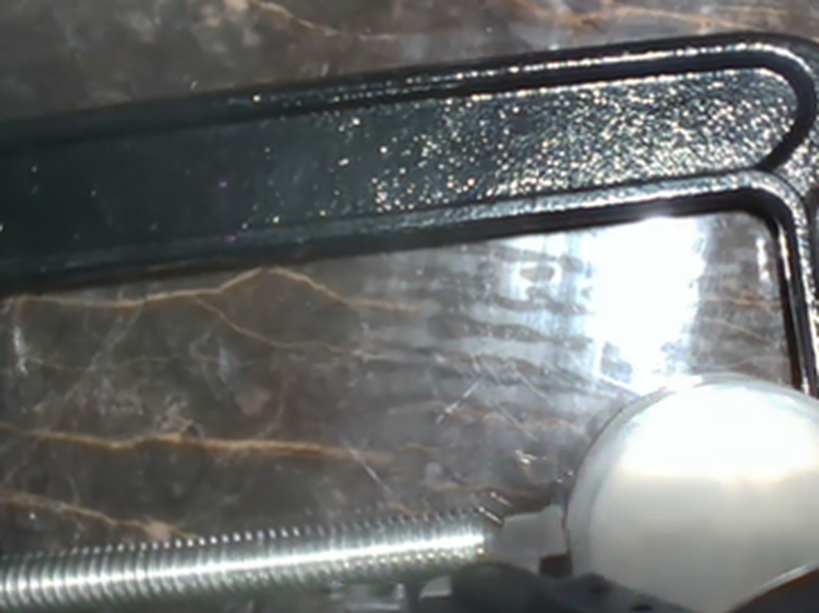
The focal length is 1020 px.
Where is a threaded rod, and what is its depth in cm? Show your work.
Location: (238, 566)
Endpoints: (218, 536), (224, 597)
Apparent size = √((224 − 218)² + (597 − 536)²) = 61 px
Physical size ≈ 1.5 cm
Depth = focal length × physical size / apparent size = 1020 × 1.5 / 61 = 25.1 cm
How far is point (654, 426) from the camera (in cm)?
19.9
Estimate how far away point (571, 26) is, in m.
0.283
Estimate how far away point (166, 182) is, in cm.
27.3
